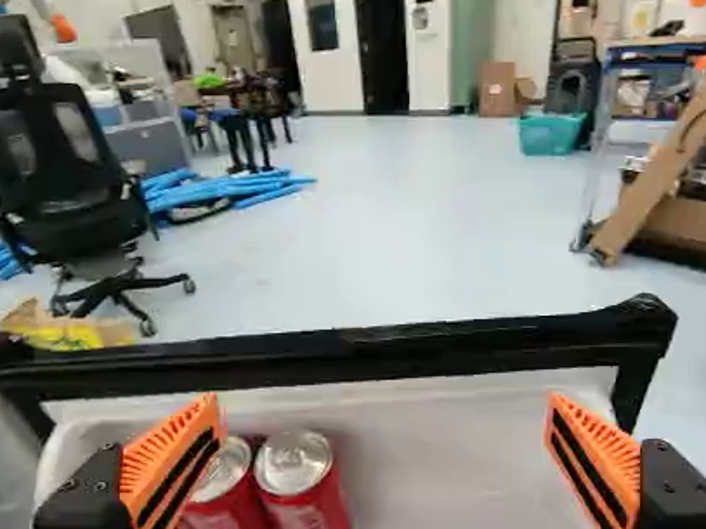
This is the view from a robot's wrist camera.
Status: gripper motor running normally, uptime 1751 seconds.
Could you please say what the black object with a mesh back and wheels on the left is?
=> It is an office chair.
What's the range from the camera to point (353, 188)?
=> 3.54 m
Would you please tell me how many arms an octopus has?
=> An octopus has eight arms.
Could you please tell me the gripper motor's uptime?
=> The gripper motor's uptime is 1751 seconds.
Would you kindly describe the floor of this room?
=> It is a smooth, pale grey-blue indoor floor.
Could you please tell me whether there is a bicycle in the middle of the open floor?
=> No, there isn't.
